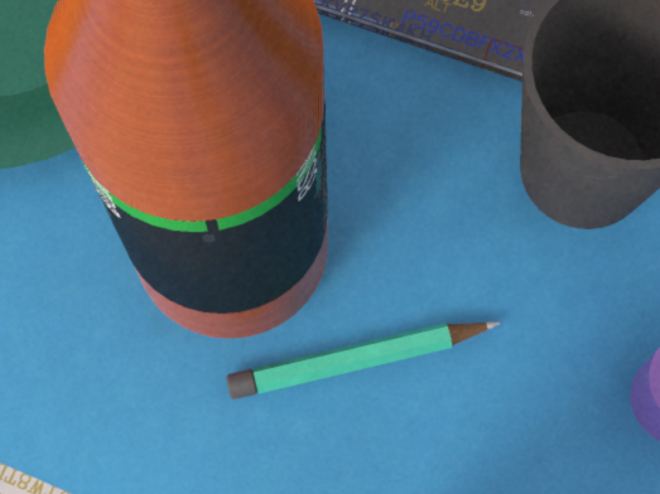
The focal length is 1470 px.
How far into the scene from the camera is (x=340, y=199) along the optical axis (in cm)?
58.1

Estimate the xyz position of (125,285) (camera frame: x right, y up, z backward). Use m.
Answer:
(-0.080, -0.015, -0.572)

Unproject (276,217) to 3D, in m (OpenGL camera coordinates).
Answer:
(-0.016, 0.009, -0.445)

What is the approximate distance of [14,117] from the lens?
58.1cm

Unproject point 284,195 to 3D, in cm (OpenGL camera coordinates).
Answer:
(-1.3, 1.5, -43.2)

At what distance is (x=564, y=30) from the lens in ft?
1.71

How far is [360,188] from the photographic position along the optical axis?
22.94 inches

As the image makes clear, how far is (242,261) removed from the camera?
0.47 meters

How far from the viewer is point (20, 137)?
0.57m

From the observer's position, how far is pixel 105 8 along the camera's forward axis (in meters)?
0.35

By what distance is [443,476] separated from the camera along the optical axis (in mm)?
550

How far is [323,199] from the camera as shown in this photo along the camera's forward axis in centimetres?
49.6

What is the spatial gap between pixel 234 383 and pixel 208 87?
0.681ft
